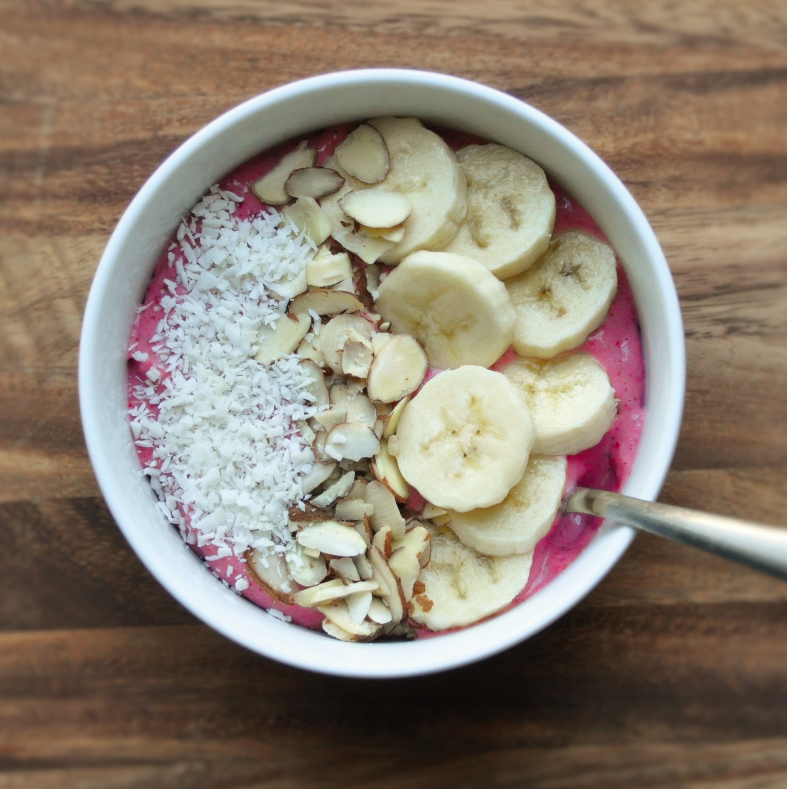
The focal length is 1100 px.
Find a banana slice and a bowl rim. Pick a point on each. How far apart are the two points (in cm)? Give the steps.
Banana slice: at (411, 181), depth: about 26.4 cm
Bowl rim: at (419, 646), depth: about 25.7 cm
Difference in the image plane: about 11.0 cm
Depth difference = 26.4 - 25.7 = 0.7 cm
Distance = sqrt(difference in the image plane^2 + depth difference^2) = sqrt(11.0^2 + 0.7^2) = 11.0 cm
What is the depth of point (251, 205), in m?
0.267
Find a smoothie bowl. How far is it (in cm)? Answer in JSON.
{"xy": [378, 373], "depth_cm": 26.0}
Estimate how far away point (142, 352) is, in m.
0.263
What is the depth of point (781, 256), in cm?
29.3
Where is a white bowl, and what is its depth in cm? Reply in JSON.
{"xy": [230, 154], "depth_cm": 26.0}
